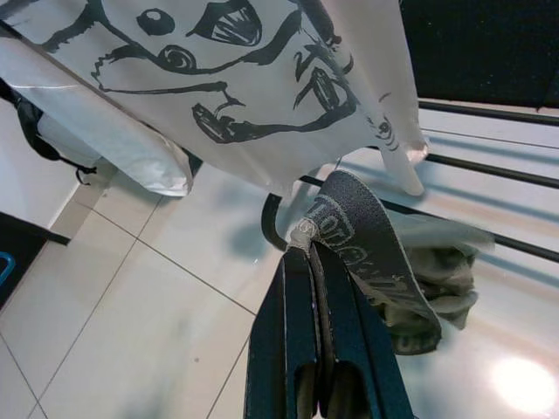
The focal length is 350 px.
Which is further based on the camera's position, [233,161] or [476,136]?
[476,136]

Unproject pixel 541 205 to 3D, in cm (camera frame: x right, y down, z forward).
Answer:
(48.8, 0.2, 64.5)

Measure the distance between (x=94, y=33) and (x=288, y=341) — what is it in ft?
1.279

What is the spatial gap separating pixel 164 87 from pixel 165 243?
753 millimetres

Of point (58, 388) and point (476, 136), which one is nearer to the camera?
point (476, 136)

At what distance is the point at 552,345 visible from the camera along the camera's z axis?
55.4 centimetres

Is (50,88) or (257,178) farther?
(257,178)

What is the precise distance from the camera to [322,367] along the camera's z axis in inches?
2.79

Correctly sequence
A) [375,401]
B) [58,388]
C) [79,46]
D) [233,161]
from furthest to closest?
1. [58,388]
2. [233,161]
3. [79,46]
4. [375,401]

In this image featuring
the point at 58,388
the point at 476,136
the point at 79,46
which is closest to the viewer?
the point at 79,46

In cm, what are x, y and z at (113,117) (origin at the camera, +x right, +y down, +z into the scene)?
(-19.3, -10.3, 41.5)

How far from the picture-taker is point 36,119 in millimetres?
1014

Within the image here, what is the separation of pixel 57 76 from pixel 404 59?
37.7 centimetres

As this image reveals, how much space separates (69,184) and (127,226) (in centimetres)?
29.4

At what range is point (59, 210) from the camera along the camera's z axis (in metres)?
1.287

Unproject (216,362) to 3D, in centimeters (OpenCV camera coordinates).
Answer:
(-14.7, 37.8, 83.7)

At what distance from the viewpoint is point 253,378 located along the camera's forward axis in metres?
0.068

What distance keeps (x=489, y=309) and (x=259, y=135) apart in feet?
1.641

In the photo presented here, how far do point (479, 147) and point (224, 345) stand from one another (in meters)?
0.737

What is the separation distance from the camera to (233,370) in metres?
0.810

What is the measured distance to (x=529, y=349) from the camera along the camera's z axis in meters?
0.564

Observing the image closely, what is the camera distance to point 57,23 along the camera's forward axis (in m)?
0.337

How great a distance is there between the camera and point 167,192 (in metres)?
0.511
